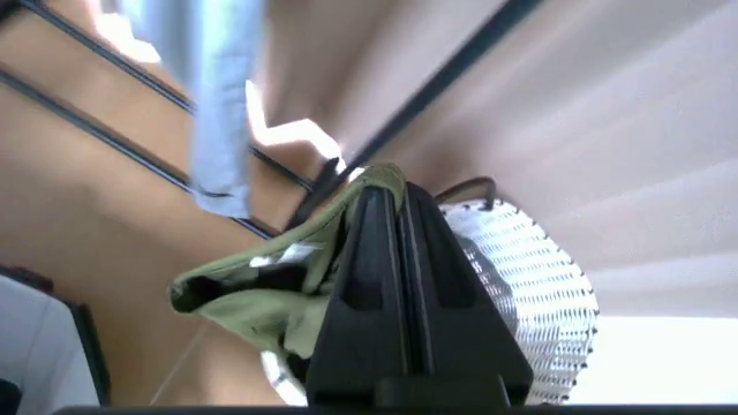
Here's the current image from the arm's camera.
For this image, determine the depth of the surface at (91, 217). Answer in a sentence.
Relative to the camera, the surface at (91, 217) sits at a depth of 72.1 cm.
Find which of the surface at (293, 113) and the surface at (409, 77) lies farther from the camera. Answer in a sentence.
Seen from the camera, of the surface at (293, 113) and the surface at (409, 77) the further one is the surface at (293, 113).
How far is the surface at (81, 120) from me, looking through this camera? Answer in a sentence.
From where the picture was taken, the surface at (81, 120) is about 75.2 cm away.
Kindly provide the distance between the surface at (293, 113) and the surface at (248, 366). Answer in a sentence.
The 3D distance between the surface at (293, 113) and the surface at (248, 366) comes to 57.7 cm.
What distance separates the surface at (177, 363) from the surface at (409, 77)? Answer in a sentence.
The surface at (177, 363) and the surface at (409, 77) sit about 69.5 cm from each other.
